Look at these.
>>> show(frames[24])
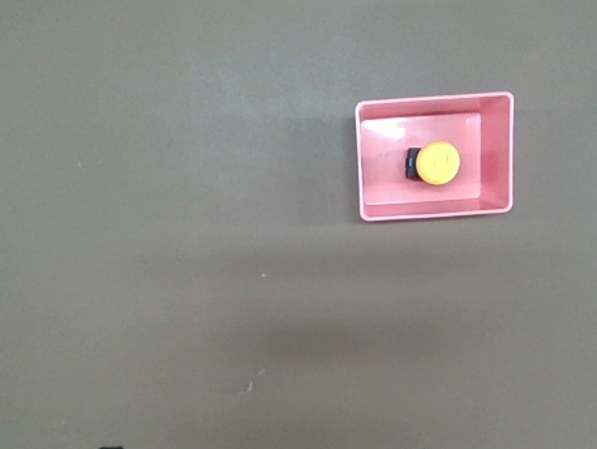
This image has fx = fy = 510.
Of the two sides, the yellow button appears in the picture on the right.
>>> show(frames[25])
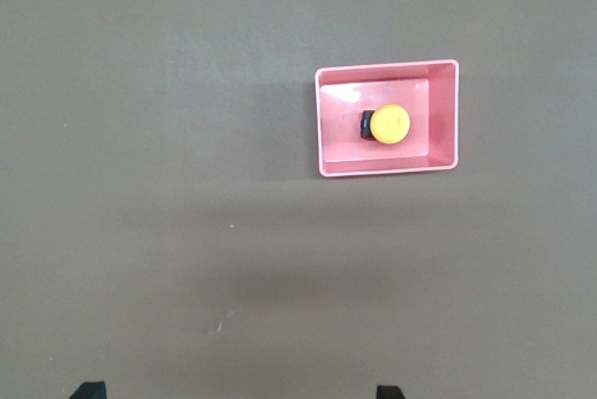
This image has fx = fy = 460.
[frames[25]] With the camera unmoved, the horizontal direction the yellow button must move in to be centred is left.
